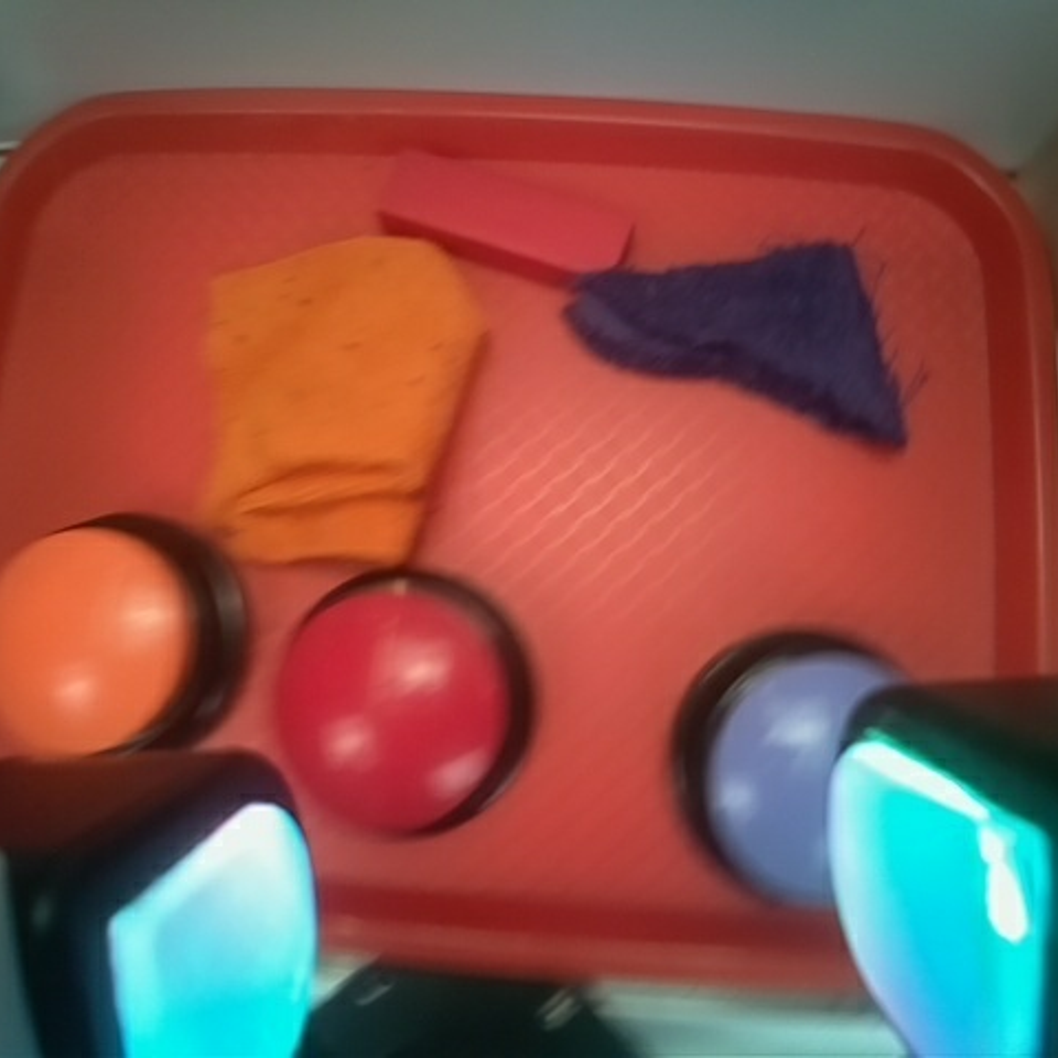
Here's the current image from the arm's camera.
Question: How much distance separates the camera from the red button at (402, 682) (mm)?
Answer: 221 millimetres.

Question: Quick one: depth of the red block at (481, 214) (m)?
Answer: 0.257 metres.

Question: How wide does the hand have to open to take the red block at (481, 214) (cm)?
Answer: 3.2 centimetres.

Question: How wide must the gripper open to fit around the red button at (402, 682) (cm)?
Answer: 7.8 centimetres.

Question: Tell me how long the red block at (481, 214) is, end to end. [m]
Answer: 0.090 metres.

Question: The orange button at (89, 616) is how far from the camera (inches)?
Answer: 8.8 inches.

